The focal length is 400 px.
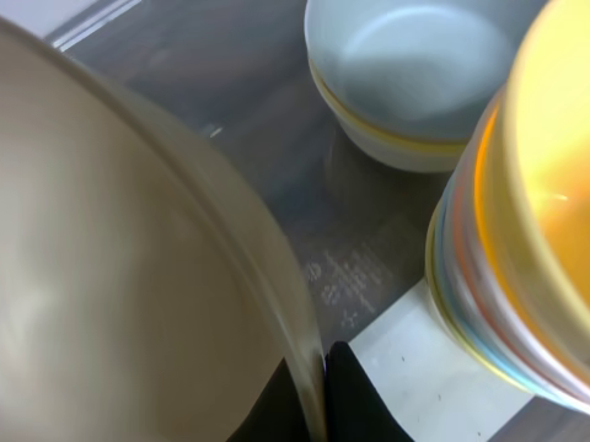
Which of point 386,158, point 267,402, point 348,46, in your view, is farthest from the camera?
point 348,46

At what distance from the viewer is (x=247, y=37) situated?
270 mm

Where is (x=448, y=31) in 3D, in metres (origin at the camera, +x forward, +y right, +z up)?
(0.214, 0.084, 0.104)

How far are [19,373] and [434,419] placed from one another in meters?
0.168

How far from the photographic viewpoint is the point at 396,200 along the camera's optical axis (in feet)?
0.712

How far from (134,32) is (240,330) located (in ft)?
0.815

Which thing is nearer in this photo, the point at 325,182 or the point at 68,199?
the point at 68,199

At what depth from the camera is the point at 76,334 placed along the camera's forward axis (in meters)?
0.143

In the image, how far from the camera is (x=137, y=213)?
130mm

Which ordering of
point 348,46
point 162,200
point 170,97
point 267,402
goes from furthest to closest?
point 170,97 → point 348,46 → point 162,200 → point 267,402

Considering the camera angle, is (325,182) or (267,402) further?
(325,182)

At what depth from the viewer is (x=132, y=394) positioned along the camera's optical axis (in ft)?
0.471

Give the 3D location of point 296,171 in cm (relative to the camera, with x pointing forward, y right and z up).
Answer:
(23.1, 0.1, 2.9)

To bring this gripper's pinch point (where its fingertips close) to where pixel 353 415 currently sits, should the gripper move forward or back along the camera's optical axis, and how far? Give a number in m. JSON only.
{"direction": "back", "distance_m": 0.035}

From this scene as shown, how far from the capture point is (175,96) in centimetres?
26.1

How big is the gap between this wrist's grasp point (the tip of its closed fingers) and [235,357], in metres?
0.045

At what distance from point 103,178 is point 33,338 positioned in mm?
65

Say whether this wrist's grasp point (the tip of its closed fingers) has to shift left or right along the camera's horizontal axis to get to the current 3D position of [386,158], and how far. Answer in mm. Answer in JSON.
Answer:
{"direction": "right", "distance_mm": 42}

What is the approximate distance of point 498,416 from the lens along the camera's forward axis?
0.175 m

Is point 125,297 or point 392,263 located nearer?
point 125,297

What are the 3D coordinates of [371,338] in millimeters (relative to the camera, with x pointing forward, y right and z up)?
(194, 38, -58)

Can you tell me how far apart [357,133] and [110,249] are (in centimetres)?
11.1

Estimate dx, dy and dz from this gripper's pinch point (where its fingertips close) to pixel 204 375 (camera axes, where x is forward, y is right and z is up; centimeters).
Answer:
(4.3, -3.4, -1.9)

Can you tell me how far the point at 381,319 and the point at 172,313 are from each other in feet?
0.342

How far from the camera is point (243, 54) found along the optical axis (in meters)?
0.265

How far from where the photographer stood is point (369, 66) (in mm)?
221

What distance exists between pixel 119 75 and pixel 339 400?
0.276 metres
